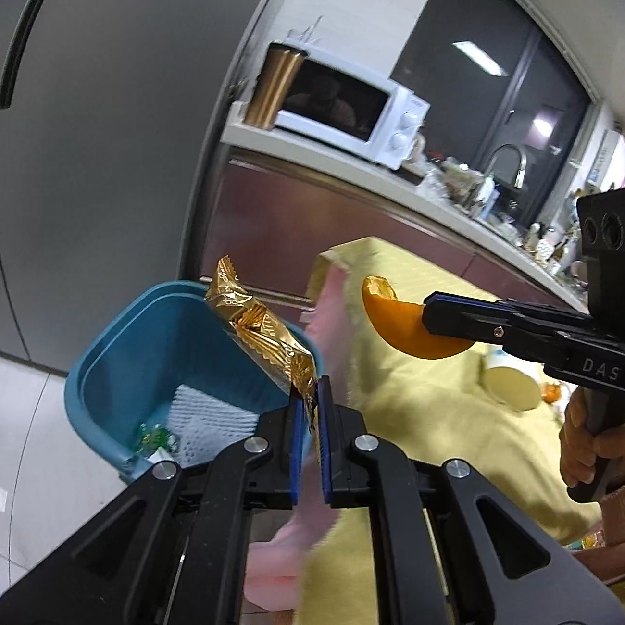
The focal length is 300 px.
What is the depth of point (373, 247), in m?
0.443
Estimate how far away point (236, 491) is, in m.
0.061
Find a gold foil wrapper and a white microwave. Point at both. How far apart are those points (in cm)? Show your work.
Gold foil wrapper: at (257, 332), depth ≈ 14.1 cm
White microwave: at (353, 110), depth ≈ 65.7 cm
Offset across the image ≈ 56.6 cm
Depth offset = 65.7 − 14.1 = 51.6 cm
Distance = √(offset across the image² + depth offset²) = √(56.6² + 51.6²) = 76.6 cm
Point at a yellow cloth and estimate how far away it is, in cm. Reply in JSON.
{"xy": [426, 408], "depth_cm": 20.5}
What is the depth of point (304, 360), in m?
0.129
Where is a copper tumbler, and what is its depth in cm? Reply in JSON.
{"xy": [272, 87], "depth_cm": 47.4}
